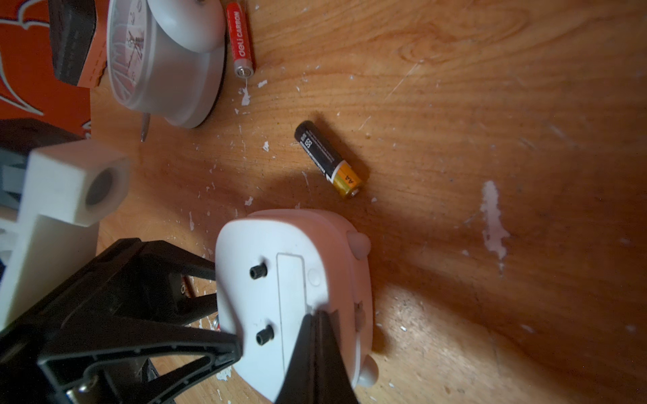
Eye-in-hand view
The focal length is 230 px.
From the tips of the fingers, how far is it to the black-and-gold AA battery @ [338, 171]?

roughly 0.067 m

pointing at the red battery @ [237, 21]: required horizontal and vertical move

left: 0.059 m / up: 0.121 m

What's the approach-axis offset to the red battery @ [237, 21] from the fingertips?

roughly 0.135 m

